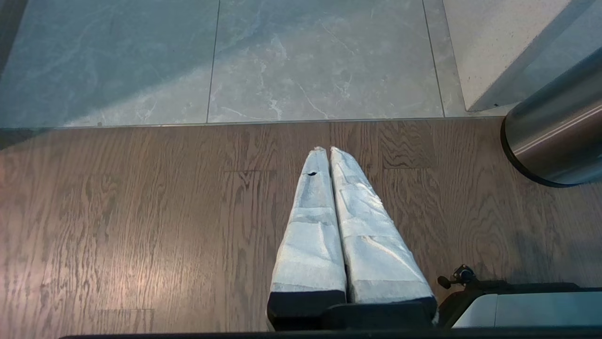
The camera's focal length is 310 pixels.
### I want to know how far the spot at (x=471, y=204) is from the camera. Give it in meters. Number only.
0.710

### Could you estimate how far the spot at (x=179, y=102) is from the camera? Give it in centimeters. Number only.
81.9

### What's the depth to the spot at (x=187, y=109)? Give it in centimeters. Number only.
81.1

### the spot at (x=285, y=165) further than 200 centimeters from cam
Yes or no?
No.

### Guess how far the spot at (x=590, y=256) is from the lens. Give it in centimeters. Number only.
66.6

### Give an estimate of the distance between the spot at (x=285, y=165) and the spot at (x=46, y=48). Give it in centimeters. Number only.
79.4

